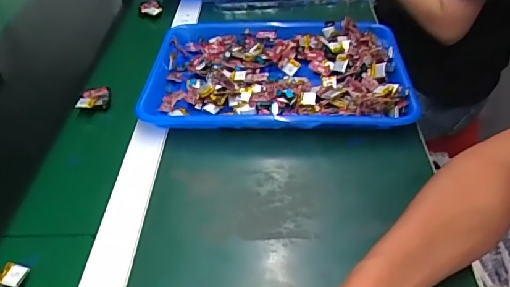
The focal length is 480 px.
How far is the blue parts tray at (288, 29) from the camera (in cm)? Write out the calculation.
Opposite edges: (135, 107), (420, 107)
Physical span ≈ 38.8 cm
Apparent span = 420 - 135 = 285 px
Distance from the camera = focal length × physical span / apparent span = 480 × 38.8 / 285 = 65.3 cm
